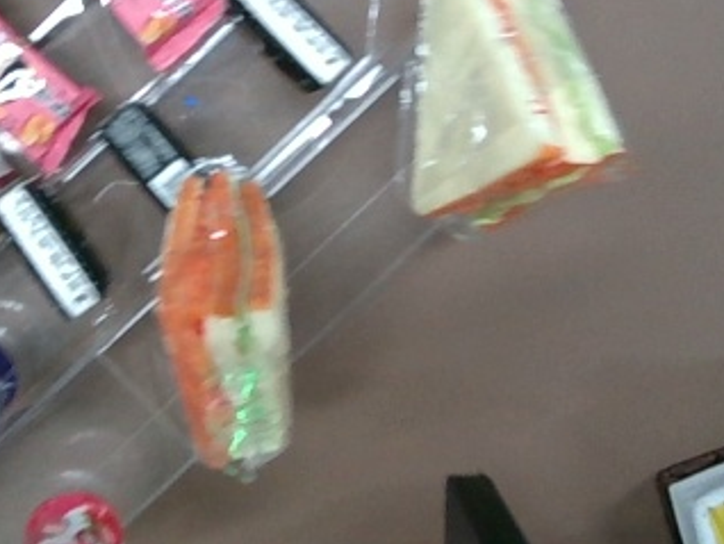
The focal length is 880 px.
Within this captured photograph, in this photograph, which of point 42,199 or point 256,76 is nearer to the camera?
point 42,199

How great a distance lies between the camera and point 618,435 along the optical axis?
66.2 centimetres

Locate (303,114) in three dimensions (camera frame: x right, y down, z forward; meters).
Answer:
(-0.039, -0.105, 0.582)

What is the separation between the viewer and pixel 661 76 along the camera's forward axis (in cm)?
62.2

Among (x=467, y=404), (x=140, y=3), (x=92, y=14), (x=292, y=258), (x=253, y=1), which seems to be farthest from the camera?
(x=467, y=404)

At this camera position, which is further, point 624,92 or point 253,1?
point 624,92

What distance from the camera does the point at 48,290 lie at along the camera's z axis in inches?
17.38

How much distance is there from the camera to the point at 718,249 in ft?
2.134

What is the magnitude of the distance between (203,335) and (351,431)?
0.289 metres

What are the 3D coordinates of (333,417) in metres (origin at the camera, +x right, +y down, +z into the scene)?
(-0.022, 0.100, 0.626)

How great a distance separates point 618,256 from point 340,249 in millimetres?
195

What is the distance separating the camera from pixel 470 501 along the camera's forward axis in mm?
133

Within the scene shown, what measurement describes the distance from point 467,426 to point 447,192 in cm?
27.1

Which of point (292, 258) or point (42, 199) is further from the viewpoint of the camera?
point (292, 258)

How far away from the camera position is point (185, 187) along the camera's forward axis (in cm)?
42.9

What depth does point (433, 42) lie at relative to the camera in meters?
0.427

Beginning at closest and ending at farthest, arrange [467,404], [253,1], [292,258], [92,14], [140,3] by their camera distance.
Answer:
[253,1], [140,3], [92,14], [292,258], [467,404]

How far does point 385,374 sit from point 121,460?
0.191m

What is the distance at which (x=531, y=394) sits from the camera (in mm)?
646

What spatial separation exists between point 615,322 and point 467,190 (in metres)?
0.290

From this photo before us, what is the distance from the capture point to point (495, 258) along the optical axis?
0.625 metres

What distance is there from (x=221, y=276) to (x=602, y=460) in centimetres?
39.8

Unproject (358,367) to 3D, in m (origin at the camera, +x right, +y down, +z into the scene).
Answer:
(-0.004, 0.065, 0.623)
